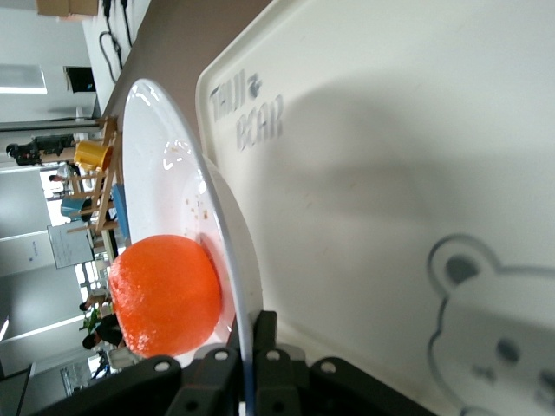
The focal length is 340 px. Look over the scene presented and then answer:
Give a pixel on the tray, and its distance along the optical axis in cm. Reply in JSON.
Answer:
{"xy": [391, 173], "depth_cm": 17.4}

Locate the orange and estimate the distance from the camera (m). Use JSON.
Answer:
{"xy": [165, 295], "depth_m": 0.174}

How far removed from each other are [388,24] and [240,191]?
0.199 meters

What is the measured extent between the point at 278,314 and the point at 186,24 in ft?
1.066

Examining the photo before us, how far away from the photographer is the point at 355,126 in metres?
0.189

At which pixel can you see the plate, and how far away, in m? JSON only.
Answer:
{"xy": [165, 165], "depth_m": 0.225}

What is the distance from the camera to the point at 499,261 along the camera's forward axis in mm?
137

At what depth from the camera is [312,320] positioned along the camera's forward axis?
0.265 m

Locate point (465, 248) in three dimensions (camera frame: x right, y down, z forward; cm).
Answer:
(8.2, 1.7, 14.8)

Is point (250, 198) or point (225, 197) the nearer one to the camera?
point (225, 197)

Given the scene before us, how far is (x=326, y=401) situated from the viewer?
10.7cm

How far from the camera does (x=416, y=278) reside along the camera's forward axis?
0.568 ft

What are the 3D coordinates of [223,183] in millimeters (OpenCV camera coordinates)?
(-24, -11, 144)

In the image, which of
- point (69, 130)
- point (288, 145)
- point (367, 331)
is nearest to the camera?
point (367, 331)

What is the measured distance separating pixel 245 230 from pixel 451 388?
0.132 metres

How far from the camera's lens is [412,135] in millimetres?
160

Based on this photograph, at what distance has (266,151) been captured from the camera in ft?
0.885

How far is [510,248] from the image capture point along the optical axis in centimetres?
13.2

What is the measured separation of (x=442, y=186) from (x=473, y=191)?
1.4cm

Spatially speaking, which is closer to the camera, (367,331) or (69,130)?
(367,331)
